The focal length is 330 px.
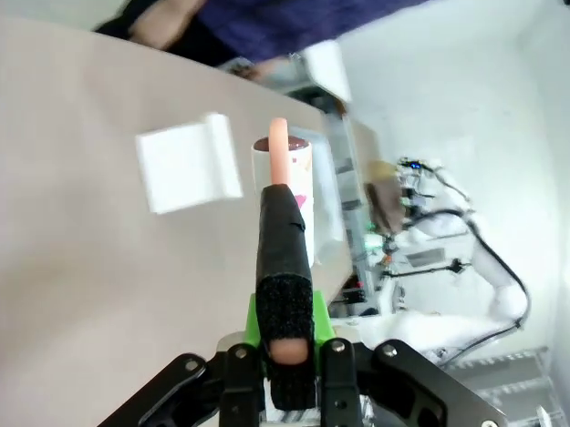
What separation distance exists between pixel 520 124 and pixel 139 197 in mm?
4318

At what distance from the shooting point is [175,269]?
421mm

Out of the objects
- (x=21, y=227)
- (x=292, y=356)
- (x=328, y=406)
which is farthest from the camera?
(x=21, y=227)

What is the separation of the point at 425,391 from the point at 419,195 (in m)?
0.97

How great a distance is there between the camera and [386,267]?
2568mm

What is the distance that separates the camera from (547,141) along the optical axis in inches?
119.05

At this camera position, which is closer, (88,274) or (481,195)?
(88,274)

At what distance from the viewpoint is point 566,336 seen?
2.63 m

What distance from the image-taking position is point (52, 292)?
258mm

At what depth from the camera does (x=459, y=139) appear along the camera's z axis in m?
3.60

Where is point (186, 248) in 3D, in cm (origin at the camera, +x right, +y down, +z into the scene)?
(-13.9, 4.8, 44.8)

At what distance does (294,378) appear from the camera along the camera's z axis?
107mm

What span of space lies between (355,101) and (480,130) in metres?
1.67

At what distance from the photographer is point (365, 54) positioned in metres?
3.92

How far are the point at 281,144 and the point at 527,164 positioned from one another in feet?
13.97

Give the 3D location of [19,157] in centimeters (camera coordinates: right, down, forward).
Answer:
(-25.5, -5.8, 24.1)

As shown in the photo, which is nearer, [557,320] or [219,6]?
[219,6]
